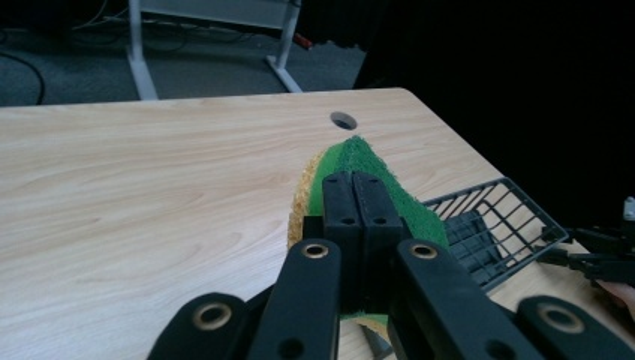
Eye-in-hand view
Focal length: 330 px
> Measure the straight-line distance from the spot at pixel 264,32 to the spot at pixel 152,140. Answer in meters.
1.986 metres
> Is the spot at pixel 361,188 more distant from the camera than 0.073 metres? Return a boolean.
true
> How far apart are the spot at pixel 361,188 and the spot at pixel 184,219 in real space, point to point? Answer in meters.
0.281 metres
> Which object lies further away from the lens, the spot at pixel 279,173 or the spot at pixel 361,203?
the spot at pixel 279,173
